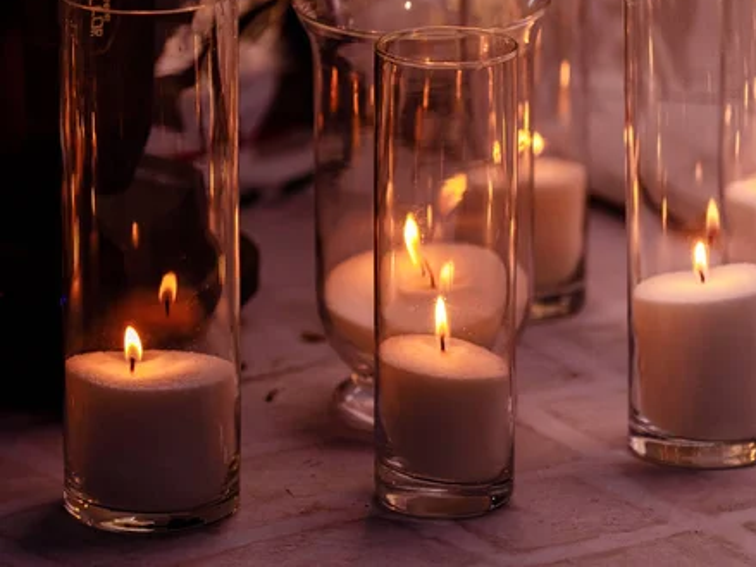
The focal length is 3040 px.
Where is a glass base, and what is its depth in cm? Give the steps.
Location: (147, 517)
Edges: (71, 514), (236, 509)
Apparent size = √((236 − 71)² + (514 − 509)²) = 165 px
Actual size ≈ 7.6 cm
Distance = focal length × actual size / apparent size = 3040 × 7.6 / 165 = 140.0 cm
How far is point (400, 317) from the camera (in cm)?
140.9
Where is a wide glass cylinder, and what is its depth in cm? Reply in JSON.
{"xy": [152, 245], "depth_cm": 139.5}
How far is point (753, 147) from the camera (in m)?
1.472
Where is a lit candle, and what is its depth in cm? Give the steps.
Location: (710, 350)
Edges: (703, 242), (712, 440)
Apparent size = √((712 − 703)² + (440 − 242)²) = 198 px
Actual size ≈ 9.5 cm
Distance = focal length × actual size / apparent size = 3040 × 9.5 / 198 = 145.9 cm
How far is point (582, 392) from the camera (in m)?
1.580
